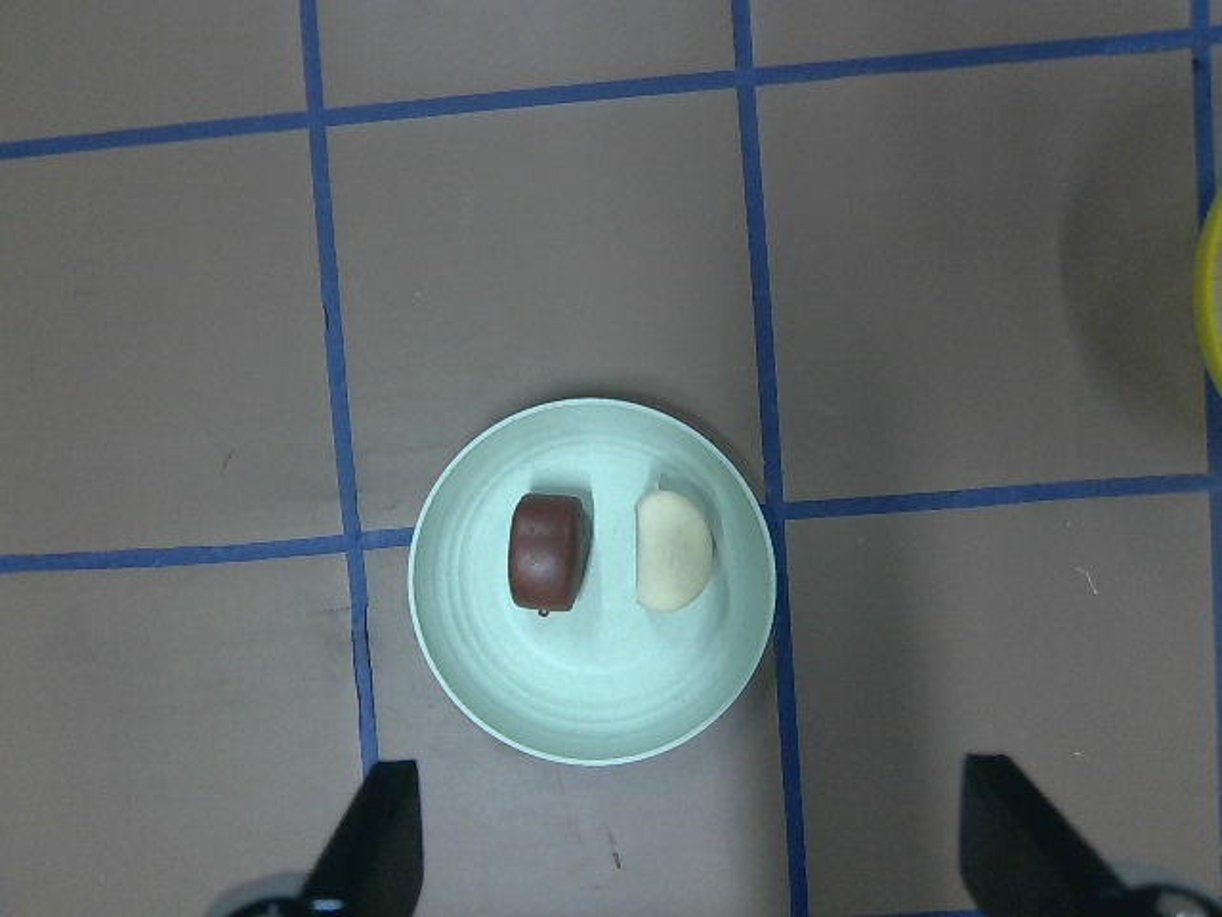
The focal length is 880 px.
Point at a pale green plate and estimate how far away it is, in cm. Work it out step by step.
Pixel: (600, 682)
Endpoints: (409, 581), (774, 581)
Apparent size = 774 − 409 = 365 px
Physical size ≈ 20.0 cm
Depth = focal length × physical size ÷ apparent size = 880 × 20.0 ÷ 365 = 48.2 cm
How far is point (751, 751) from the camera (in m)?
0.508
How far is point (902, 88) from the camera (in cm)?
48.6
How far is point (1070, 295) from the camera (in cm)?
48.7
